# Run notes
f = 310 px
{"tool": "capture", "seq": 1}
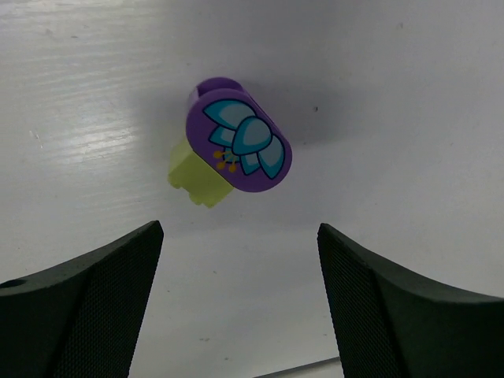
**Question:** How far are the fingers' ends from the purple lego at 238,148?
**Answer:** approx. 4 centimeters

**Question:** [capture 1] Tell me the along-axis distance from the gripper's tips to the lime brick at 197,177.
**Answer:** approx. 3 centimeters

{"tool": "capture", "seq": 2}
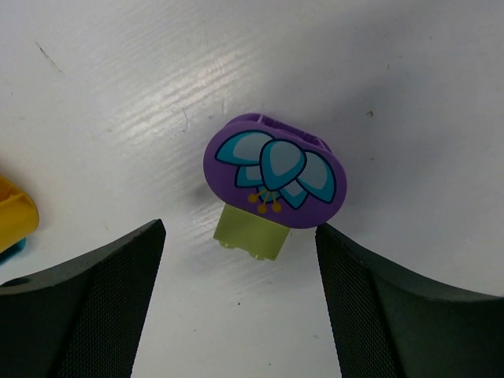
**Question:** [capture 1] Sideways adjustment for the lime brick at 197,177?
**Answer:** 2 centimeters left

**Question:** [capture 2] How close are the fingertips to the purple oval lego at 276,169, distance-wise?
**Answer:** approx. 4 centimeters

